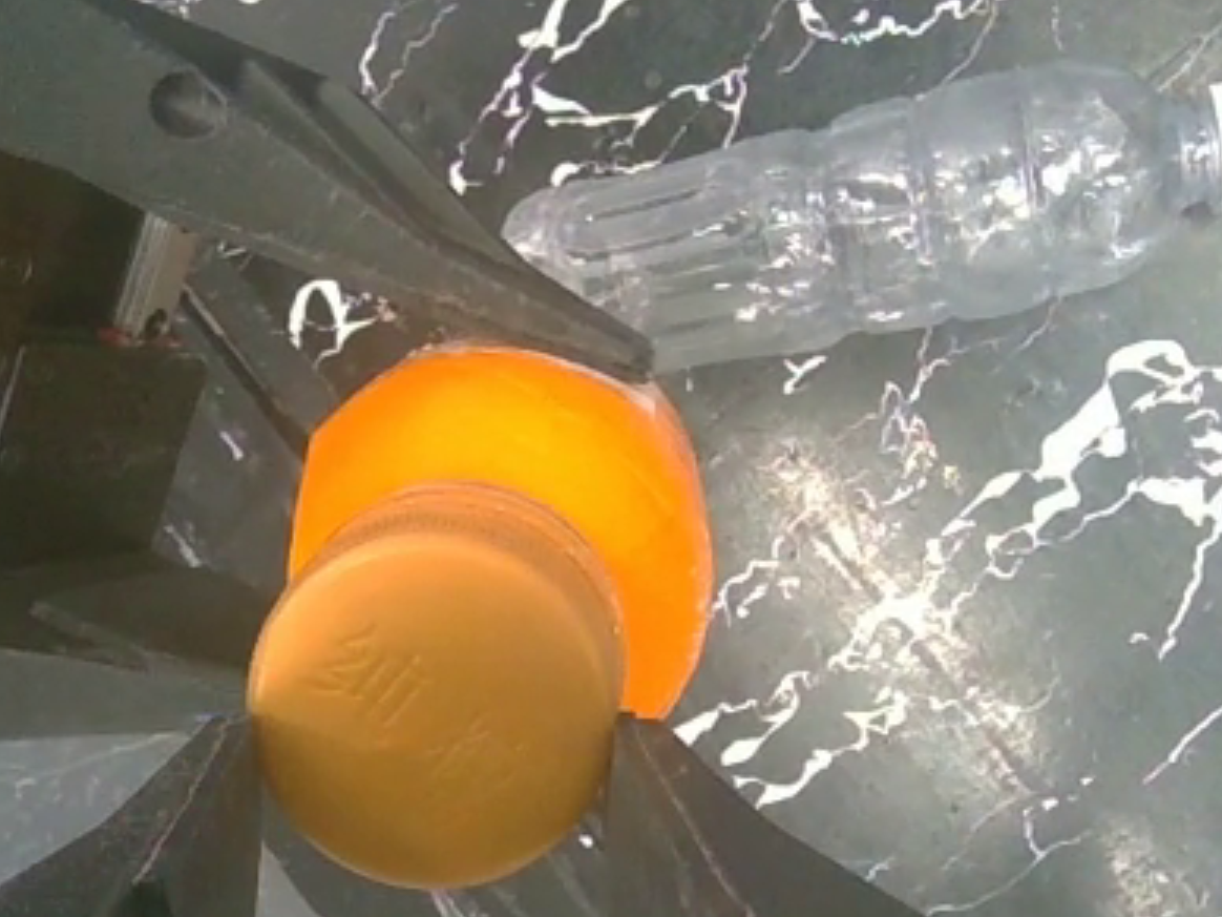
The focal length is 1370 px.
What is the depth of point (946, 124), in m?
0.349
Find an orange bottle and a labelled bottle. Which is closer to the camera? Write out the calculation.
Orange bottle: at (496, 609), depth ≈ 13.8 cm
Labelled bottle: at (977, 200), depth ≈ 34.6 cm
Compare the depths: 13.8 < 34.6
Closer: orange bottle
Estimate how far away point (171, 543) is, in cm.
54.1
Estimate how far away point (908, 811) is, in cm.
43.9
